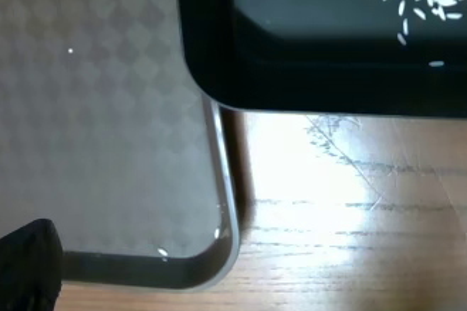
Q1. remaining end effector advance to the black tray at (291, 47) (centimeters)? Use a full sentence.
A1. In the pointing direction, the distance still to close between the jaws and the black tray at (291, 47) is 14 cm.

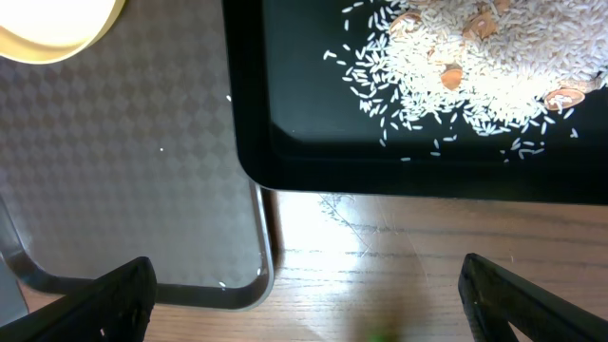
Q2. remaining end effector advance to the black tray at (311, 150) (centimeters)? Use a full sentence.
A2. In the pointing direction, the distance still to close between the jaws and the black tray at (311, 150) is 14 cm.

